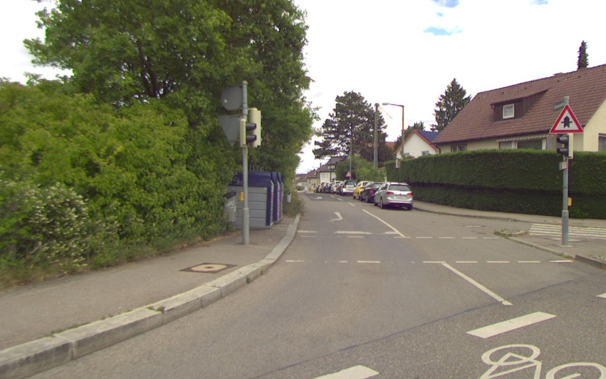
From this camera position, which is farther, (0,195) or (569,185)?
(569,185)

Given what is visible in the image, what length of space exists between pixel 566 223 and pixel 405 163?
1821 cm

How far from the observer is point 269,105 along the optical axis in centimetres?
1896

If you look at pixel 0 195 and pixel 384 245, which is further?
pixel 384 245

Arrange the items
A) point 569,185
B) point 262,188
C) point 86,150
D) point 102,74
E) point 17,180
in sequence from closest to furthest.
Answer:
point 17,180 → point 86,150 → point 102,74 → point 262,188 → point 569,185

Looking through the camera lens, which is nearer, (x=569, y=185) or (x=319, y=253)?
(x=319, y=253)

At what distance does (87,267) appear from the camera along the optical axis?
25.0 ft

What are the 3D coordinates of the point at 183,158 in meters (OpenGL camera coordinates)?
(-2.71, 0.69, -11.22)

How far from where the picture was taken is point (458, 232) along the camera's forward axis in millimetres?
14800

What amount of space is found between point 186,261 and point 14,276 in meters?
2.52

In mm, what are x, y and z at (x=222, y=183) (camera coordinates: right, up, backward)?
(-2052, 146, -12555)

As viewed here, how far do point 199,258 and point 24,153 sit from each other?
3334mm

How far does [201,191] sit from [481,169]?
16888 mm

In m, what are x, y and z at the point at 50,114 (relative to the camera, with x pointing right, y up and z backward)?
(-4.49, 1.29, -8.97)

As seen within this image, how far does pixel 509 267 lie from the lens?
28.8ft

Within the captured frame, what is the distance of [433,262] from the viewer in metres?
9.33

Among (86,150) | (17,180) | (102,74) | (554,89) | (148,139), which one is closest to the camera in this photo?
(17,180)

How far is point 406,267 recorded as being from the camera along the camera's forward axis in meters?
8.85

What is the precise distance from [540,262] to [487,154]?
1509 centimetres

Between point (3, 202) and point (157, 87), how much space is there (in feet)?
21.7

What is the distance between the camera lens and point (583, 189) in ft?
68.1

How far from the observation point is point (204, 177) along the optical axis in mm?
11459

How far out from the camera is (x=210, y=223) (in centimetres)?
1219
